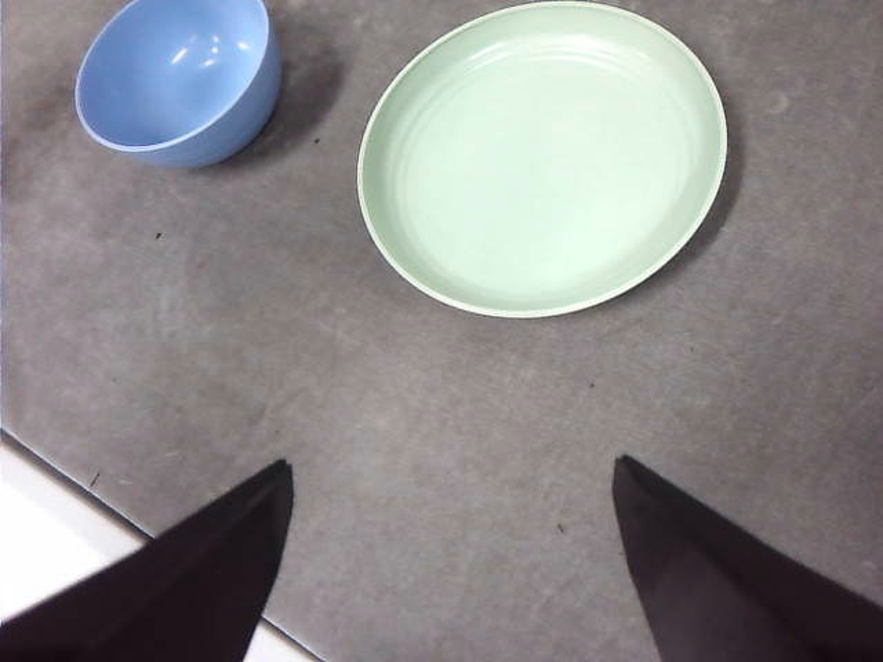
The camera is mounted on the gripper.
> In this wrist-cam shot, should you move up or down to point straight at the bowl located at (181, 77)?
The gripper should go up.
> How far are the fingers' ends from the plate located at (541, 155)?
0.280 m, roughly.
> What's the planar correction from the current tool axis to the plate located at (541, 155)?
Shift 0.052 m to the right and 0.035 m up.
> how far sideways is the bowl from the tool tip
That's 0.195 m to the left.
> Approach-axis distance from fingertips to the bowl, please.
About 0.380 m along the axis.
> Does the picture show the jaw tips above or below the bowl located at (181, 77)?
The jaw tips appear below the bowl located at (181, 77) in the picture.
